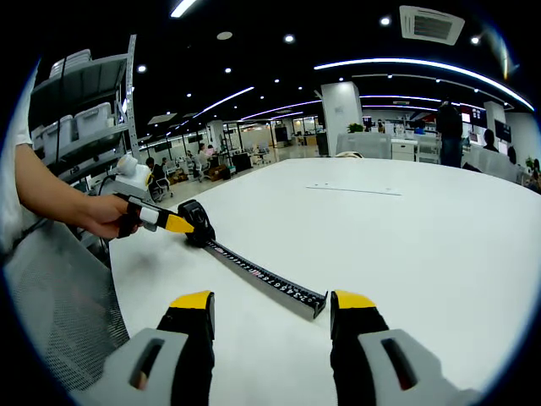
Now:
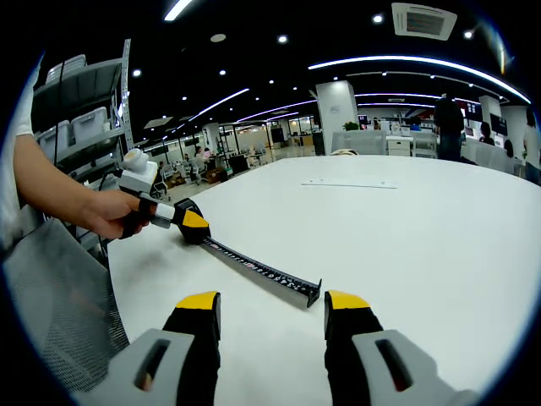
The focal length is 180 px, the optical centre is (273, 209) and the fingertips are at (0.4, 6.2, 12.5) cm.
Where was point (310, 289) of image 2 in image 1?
[317, 300]
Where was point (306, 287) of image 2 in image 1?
[312, 298]
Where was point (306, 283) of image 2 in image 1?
[312, 294]
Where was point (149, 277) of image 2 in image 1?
[151, 276]
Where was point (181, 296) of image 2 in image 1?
[175, 296]
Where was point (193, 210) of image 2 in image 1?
[197, 212]
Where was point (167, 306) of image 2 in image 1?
[165, 306]
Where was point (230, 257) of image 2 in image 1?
[235, 263]
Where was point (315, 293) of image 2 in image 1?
[321, 305]
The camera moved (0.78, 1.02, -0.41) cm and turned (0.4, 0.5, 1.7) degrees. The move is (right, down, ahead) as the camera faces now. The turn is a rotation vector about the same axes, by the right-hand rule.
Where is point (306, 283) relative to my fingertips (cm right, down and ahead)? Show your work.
Match in image 1: (312, 294)
Lens distortion: too large to triangulate
Estimated depth ≈ 18.1 cm
Right of the camera ≈ 3.6 cm
Down from the camera ≈ 8.1 cm
Offset = (right, down, depth) − fingertips = (3.6, 8.1, 18.1) − (0.4, 6.2, 12.5) = (3.2, 1.9, 5.6) cm
Would closing now pinch that exact spot? no
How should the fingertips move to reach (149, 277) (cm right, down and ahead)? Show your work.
Match in image 1: (151, 276)
Lens distortion: too large to triangulate
Estimated depth ≈ 24.6 cm
Right of the camera ≈ -22.0 cm
Down from the camera ≈ 12.0 cm
Offset = (right, down, depth) − fingertips = (-22.0, 12.0, 24.6) − (0.4, 6.2, 12.5) = (-22.4, 5.8, 12.1) cm
Would closing now pinch that exact spot? no
